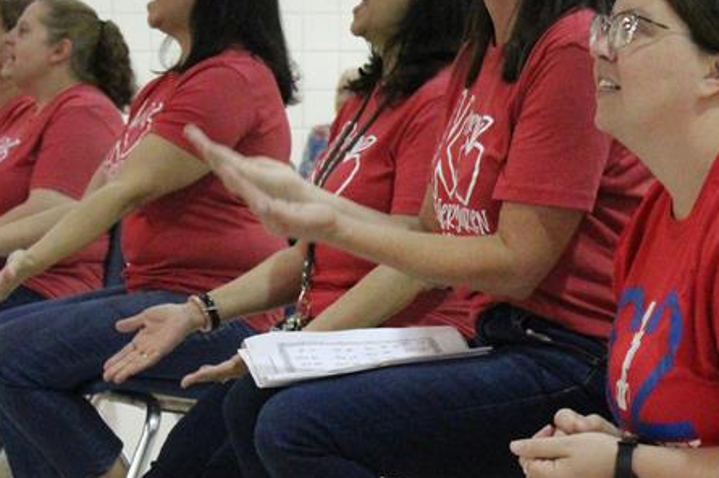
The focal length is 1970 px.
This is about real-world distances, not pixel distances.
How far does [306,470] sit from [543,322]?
36 centimetres

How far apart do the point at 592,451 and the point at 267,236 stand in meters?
1.62

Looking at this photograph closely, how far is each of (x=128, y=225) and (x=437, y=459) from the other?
136 cm

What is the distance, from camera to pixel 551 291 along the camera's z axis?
2460mm

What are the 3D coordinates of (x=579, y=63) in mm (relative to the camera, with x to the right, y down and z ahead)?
(266, -212, 2390)

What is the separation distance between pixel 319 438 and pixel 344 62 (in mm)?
7497

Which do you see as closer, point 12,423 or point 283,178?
point 283,178

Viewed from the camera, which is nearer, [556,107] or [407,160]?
[556,107]

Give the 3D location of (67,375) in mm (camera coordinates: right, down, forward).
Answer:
(-515, 241, 3475)

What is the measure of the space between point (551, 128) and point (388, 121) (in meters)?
0.57

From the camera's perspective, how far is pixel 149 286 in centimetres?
354

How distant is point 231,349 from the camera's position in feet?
11.0

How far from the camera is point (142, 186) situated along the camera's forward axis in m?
3.40

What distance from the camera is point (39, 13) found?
449 centimetres

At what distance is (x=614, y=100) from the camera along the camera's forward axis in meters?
2.05

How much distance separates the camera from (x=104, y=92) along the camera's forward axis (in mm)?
4538

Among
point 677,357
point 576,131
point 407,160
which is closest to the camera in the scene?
point 677,357

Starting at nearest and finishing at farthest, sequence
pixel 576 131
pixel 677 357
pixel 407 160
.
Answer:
pixel 677 357
pixel 576 131
pixel 407 160

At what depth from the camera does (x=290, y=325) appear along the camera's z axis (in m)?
3.03

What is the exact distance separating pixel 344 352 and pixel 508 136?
336 millimetres

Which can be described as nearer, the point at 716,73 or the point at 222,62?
the point at 716,73

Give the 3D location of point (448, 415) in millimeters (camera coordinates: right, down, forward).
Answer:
(107, 212, 2362)

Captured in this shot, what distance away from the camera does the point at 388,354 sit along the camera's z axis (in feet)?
8.02
